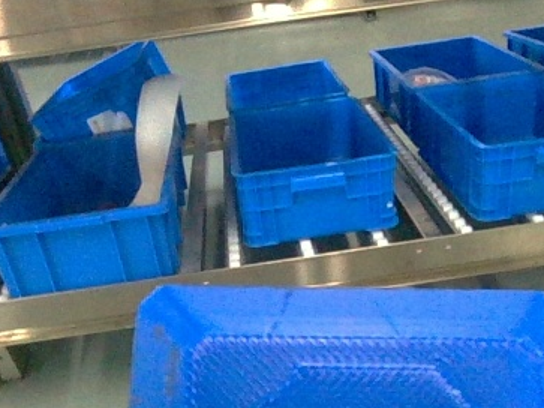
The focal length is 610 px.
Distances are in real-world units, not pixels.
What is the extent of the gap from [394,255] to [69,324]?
2.136ft

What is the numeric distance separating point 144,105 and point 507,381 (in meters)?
1.499

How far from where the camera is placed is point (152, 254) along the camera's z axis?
1.137 m

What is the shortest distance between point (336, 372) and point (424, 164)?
5.198ft

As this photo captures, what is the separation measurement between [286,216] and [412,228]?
0.291m

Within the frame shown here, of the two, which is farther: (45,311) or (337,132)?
(337,132)

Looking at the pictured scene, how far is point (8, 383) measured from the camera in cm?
149.8

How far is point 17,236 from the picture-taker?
109.6cm

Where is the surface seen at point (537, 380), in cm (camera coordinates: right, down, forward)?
(2.7, 1.8, 6.1)

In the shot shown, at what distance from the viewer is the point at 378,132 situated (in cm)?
130.3

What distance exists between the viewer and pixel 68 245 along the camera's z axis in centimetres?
111.5

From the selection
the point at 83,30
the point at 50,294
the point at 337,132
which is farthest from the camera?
the point at 337,132

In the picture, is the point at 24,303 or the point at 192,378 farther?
the point at 24,303

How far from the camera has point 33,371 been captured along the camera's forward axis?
59.91 inches

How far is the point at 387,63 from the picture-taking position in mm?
1831

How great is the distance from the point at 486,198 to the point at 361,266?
0.942 feet

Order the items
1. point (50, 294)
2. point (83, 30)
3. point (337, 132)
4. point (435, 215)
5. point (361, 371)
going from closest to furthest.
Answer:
1. point (361, 371)
2. point (83, 30)
3. point (50, 294)
4. point (435, 215)
5. point (337, 132)

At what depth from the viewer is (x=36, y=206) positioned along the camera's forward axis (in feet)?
4.525

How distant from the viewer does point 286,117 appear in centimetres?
156.8

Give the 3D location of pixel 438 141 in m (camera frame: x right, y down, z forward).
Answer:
(0.385, -0.143, 1.413)

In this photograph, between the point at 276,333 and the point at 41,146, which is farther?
the point at 41,146

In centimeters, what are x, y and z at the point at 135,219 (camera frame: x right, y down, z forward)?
(-24.6, 2.9, 109.7)

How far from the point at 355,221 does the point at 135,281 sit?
0.455m
